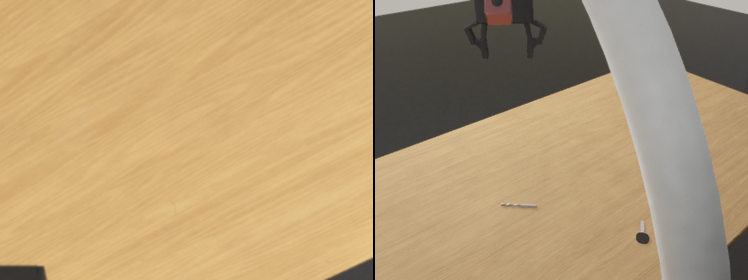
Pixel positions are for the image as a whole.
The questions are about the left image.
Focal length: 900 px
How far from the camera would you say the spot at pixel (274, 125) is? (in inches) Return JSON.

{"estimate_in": 20.2}

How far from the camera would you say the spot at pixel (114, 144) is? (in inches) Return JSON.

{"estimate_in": 20.7}

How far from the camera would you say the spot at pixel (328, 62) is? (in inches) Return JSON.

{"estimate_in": 19.1}

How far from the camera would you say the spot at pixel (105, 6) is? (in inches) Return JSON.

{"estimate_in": 18.4}

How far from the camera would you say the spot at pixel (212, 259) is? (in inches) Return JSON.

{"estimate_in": 23.0}

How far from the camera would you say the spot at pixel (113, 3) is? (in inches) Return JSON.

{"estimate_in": 18.3}

